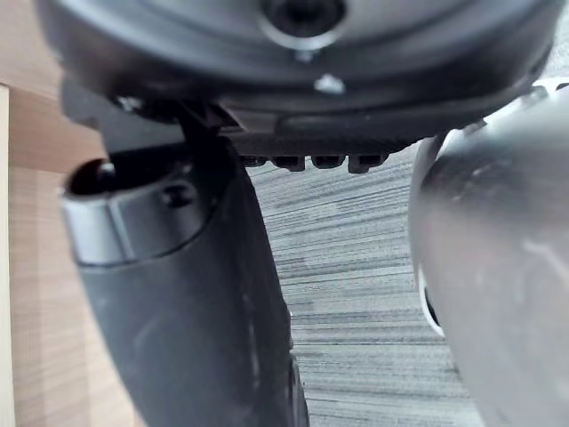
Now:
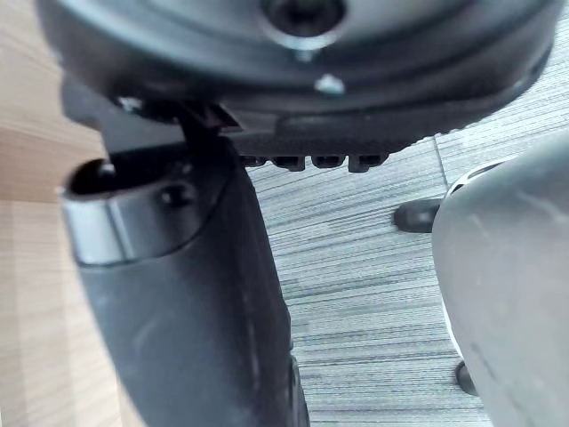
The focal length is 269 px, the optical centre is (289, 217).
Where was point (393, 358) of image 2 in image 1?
[396, 342]
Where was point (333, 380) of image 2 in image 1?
[335, 359]
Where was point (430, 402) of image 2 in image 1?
[432, 388]
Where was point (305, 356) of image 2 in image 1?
[308, 334]
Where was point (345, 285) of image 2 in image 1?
[351, 265]
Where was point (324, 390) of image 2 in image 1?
[325, 368]
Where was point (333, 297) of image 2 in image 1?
[339, 278]
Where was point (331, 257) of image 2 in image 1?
[338, 238]
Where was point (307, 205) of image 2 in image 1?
[316, 185]
